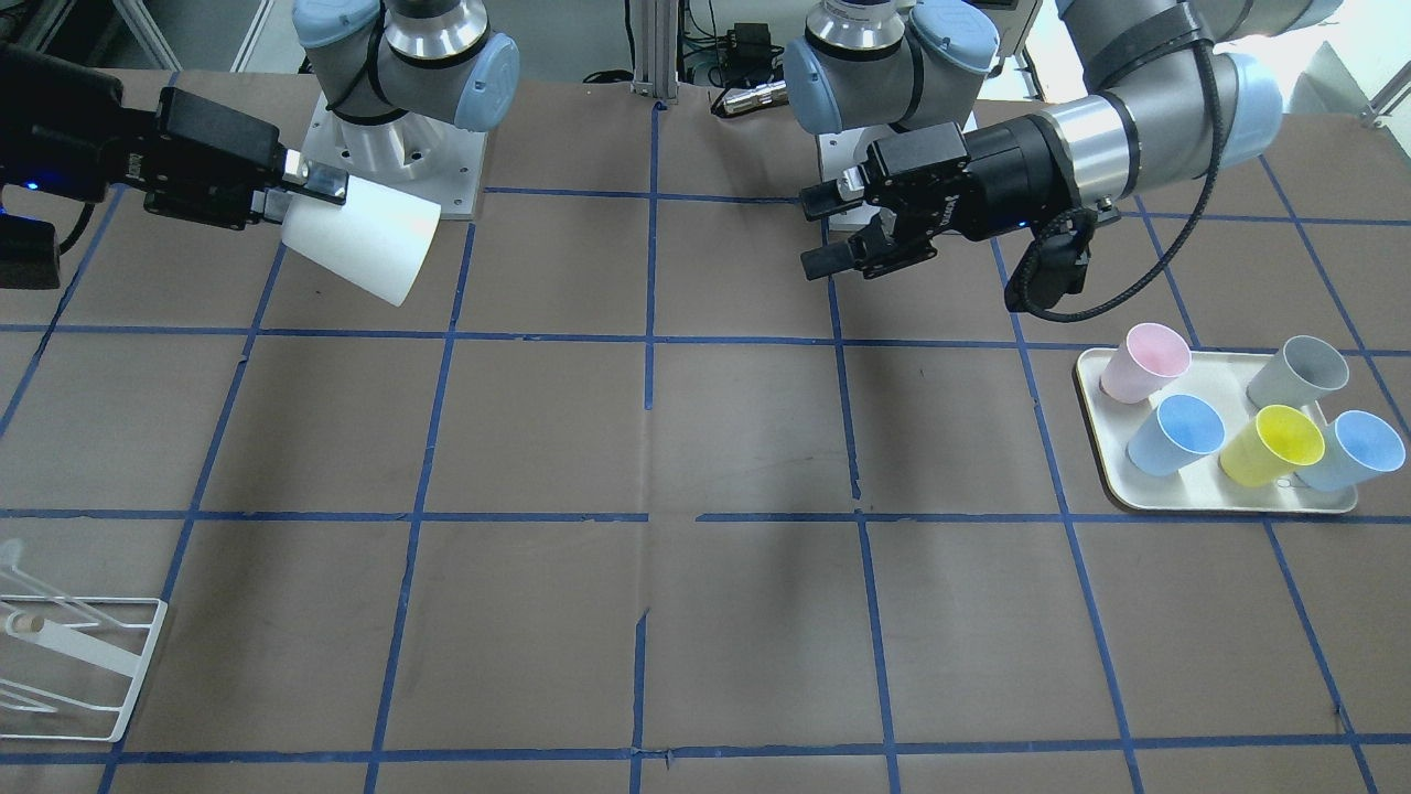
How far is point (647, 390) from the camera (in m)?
0.934
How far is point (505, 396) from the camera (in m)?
0.917
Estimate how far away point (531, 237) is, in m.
1.039
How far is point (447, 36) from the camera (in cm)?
84.6
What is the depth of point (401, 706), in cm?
74.2
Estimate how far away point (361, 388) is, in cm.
91.1
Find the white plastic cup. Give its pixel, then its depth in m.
(379, 238), 0.511 m
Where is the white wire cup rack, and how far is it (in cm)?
(72, 666), 73.9 cm
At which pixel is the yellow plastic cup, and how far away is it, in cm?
(1282, 440), 88.4 cm
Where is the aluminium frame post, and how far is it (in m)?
(656, 75), 1.162 m
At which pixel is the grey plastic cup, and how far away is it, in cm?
(1305, 368), 93.1 cm
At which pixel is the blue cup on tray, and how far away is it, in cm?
(1183, 430), 89.4 cm
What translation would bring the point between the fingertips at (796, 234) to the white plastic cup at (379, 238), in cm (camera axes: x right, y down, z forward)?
-28.1, 0.9, -3.0
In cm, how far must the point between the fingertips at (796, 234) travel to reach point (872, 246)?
6.5
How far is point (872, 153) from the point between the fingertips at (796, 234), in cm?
8.8
